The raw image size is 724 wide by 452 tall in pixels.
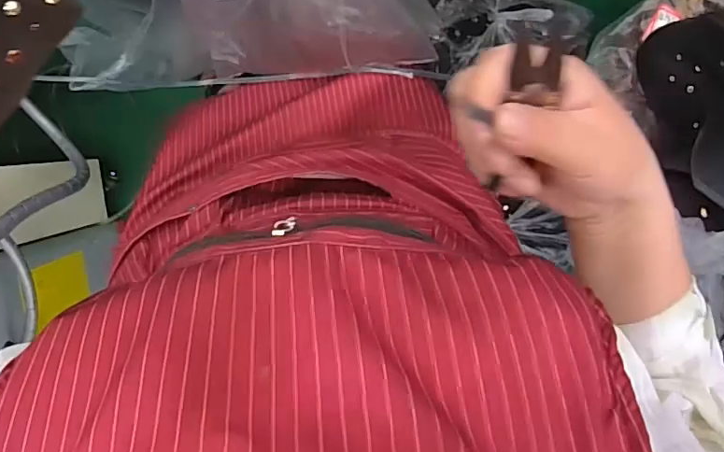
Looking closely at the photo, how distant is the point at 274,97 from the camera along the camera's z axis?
63.4cm

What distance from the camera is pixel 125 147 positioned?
1.104 metres

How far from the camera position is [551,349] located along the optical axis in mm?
213

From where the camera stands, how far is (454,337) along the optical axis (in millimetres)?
217

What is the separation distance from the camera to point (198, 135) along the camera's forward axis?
61.0cm

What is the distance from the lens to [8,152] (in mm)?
1113

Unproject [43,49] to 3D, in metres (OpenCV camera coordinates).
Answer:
(-0.210, -0.121, 0.330)

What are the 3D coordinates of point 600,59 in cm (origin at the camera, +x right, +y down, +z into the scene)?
(24.5, -15.2, 51.6)

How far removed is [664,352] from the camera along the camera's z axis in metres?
0.295

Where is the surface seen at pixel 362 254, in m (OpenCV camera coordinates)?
(0.000, 0.012, 0.252)

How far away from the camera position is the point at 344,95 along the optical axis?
2.016ft

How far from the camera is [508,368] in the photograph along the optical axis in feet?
0.681
